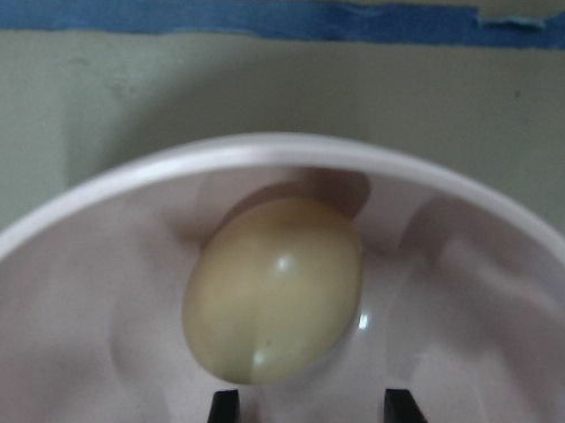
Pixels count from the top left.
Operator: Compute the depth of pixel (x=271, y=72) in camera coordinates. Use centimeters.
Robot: Roughly 14.4 cm.
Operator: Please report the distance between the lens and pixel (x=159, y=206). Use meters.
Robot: Roughly 0.142 m.
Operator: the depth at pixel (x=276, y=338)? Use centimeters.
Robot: Roughly 13.4 cm.
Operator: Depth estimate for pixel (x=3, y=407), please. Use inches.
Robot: Roughly 4.8 in.
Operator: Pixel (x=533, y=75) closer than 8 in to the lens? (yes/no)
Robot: Yes.
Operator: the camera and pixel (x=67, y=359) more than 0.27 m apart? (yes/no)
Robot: No.
